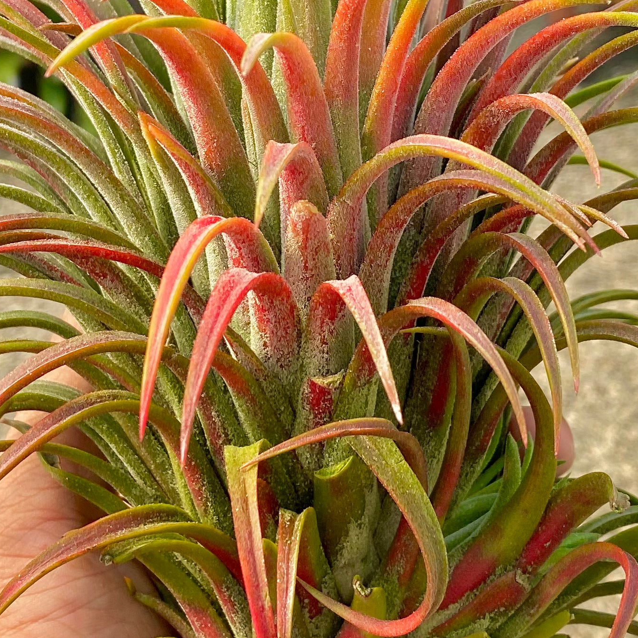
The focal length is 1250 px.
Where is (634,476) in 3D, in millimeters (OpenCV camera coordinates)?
(467, 230, 1892)

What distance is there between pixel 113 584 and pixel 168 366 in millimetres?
261

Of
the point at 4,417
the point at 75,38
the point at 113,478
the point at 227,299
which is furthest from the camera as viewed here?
the point at 4,417

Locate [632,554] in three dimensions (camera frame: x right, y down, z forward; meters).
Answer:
(0.15, 0.12, 0.63)

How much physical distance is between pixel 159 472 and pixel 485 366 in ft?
0.55

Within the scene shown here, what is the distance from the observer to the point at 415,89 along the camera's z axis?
0.55 meters

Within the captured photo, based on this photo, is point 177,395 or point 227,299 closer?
point 227,299

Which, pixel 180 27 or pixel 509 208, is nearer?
pixel 180 27

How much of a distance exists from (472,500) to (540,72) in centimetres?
22

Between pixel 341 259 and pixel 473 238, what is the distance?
0.07 metres

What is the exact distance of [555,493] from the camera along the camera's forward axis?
609 millimetres

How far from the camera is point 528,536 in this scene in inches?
23.6

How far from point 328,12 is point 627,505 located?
1.08 feet

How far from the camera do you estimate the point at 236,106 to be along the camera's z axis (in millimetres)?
550

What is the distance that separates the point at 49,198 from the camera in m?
0.64

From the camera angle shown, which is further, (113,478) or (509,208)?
(113,478)

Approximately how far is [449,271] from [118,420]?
0.58 feet

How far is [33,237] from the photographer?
1.77ft

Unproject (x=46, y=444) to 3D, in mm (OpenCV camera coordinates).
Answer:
(-131, 60, 603)

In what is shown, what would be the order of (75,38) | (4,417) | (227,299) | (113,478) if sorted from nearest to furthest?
(227,299), (75,38), (113,478), (4,417)

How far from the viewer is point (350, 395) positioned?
543 mm

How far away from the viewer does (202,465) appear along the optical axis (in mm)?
581

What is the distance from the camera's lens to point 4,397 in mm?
507
